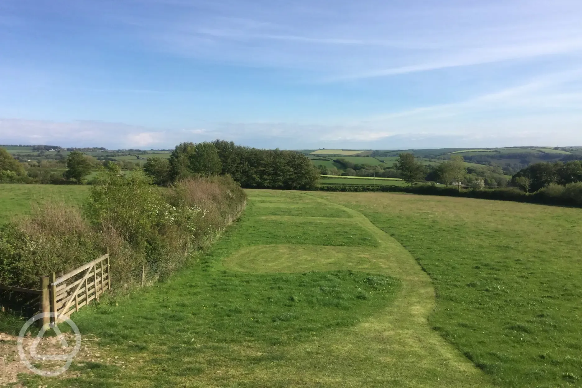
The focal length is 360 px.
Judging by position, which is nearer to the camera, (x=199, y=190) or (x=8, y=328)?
(x=8, y=328)

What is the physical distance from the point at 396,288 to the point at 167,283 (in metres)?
11.6

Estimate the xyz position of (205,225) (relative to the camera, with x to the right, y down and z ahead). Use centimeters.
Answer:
(-623, 233, 2605)

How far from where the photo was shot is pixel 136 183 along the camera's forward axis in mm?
18828

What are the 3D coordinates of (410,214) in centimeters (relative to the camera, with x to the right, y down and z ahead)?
(1636, 279, 4884)

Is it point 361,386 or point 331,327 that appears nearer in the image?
point 361,386

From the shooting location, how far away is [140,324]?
39.7ft

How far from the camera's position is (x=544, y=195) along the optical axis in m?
66.1

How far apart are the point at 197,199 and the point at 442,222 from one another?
28.5 m

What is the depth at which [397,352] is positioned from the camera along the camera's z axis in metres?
11.2

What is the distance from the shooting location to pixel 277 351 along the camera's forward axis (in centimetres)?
1069

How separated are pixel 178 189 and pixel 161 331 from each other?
18347 mm

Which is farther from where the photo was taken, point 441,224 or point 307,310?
point 441,224

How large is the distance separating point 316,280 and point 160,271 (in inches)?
319

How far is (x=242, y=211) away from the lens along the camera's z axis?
4734cm

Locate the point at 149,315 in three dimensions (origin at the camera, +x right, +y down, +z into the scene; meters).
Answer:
(-5.23, 4.48, 13.16)

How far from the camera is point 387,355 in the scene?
428 inches

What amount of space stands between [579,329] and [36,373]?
17245 mm

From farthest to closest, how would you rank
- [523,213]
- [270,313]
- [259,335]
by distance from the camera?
[523,213]
[270,313]
[259,335]

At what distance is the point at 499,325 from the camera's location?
13609 millimetres

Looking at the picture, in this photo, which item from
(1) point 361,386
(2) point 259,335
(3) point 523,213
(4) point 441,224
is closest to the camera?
(1) point 361,386

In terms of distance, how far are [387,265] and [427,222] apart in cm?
2113

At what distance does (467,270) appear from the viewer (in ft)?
70.2
